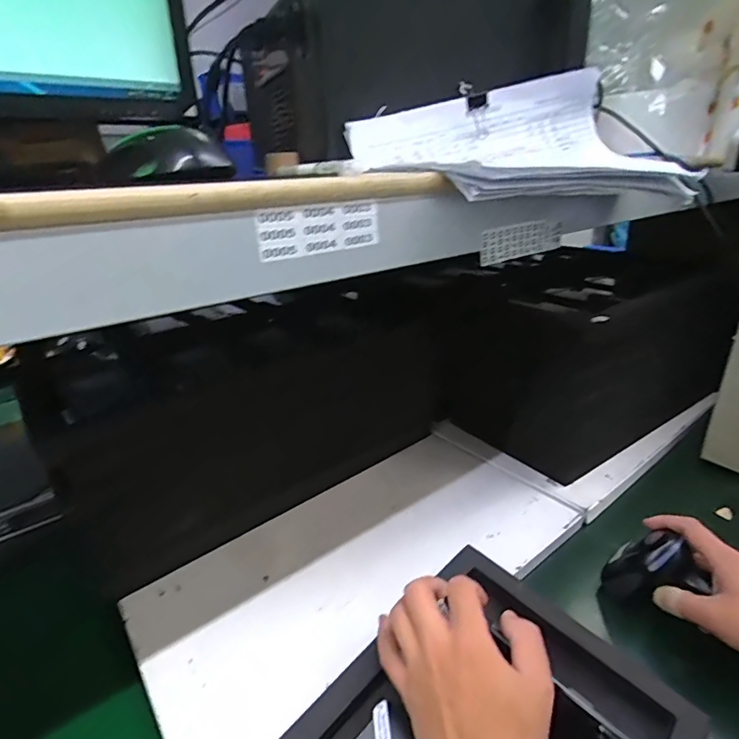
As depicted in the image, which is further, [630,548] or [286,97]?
[286,97]

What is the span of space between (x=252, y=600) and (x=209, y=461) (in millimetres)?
165

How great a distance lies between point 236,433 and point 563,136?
507mm

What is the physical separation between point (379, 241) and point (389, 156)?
17.4cm

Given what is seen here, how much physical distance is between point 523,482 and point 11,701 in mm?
729

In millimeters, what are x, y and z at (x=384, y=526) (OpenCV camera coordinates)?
(19, 190, 567)

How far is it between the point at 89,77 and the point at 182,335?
0.310 m

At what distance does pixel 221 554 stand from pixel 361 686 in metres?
0.244

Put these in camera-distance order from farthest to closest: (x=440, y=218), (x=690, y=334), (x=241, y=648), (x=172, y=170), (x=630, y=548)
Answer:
1. (x=690, y=334)
2. (x=630, y=548)
3. (x=241, y=648)
4. (x=440, y=218)
5. (x=172, y=170)

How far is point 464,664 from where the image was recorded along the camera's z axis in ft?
1.034

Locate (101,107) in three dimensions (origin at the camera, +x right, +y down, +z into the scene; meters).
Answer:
(-0.287, -0.280, 0.500)

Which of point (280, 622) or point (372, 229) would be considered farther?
point (280, 622)

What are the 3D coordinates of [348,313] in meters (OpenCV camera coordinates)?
(-0.035, -0.091, 0.763)

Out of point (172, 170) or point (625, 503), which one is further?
point (625, 503)

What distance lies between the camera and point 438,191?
1.165 ft

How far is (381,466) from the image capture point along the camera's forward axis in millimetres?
690

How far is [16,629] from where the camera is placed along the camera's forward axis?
25.78 inches

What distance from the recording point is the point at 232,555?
536mm

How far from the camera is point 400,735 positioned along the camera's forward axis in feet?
1.132

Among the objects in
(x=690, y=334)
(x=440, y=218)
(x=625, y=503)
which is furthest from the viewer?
(x=625, y=503)

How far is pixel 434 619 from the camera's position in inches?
13.58

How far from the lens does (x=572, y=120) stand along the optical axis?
1.617 feet

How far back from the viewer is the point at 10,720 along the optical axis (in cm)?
59.4
